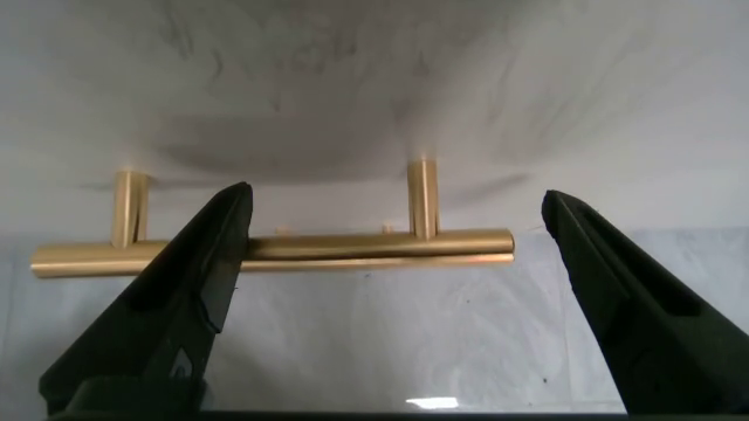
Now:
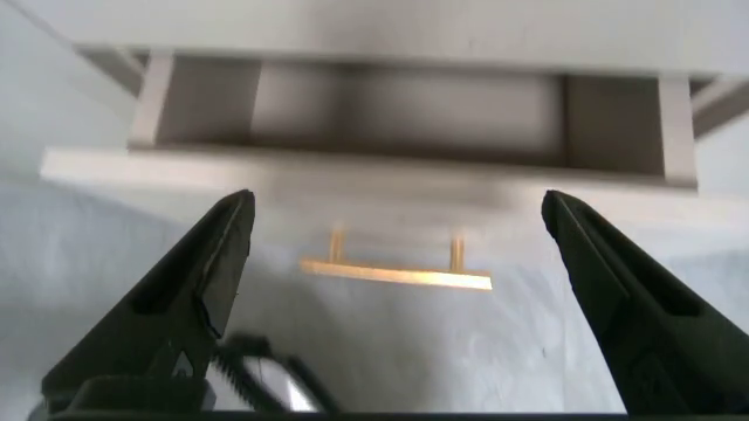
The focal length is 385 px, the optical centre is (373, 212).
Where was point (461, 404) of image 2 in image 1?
out of view
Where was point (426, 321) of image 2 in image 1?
[388, 360]
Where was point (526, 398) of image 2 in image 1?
out of view
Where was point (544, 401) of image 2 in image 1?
out of view
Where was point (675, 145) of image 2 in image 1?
out of view
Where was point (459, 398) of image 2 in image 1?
out of view
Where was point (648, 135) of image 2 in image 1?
out of view
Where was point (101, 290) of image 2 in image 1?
out of view
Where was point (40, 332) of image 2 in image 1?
out of view
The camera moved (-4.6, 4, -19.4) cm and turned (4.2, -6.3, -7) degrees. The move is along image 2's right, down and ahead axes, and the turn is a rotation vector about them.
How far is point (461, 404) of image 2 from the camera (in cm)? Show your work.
Same point in image 1: out of view, so can't triangulate
Estimated depth ≈ 64.3 cm
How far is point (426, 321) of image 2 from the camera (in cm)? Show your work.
Same point in image 1: (388, 360)
Lens distortion: small
With the camera's turn undone = (388, 360) rotated by (-4.2, 6.3, 7) degrees = (411, 398)
Disparity in y = 398 − 321 = 77 px
Pixels from centre = 398 − 212 = 186 px
Depth = (focal length × move down − pixels from centre × move ahead) ÷ disparity = (385 × 4 − 186 × (-19.4)) ÷ 77 = (1540 − (-3608.4)) ÷ 77 = 5148.4 ÷ 77 = 66.9 cm
